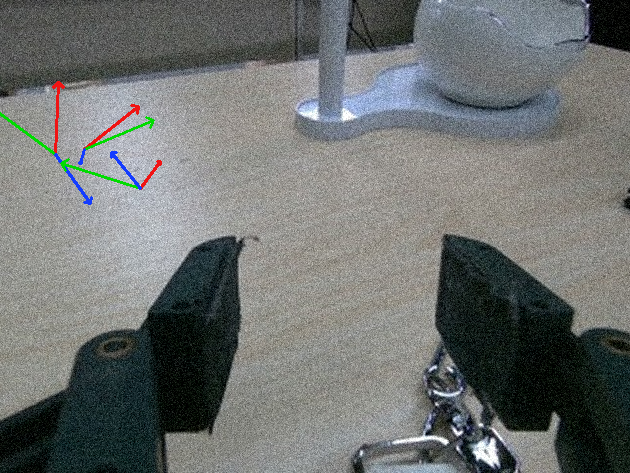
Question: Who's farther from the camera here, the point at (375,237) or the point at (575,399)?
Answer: point at (375,237)

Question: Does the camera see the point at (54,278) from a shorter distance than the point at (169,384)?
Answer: nope

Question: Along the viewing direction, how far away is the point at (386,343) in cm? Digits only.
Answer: 17.9

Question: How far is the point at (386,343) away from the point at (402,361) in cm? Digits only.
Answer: 1.0

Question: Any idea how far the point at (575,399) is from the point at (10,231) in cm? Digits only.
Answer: 26.5

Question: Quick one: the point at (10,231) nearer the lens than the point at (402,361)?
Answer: nope

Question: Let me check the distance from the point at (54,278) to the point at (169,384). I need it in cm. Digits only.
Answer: 16.5

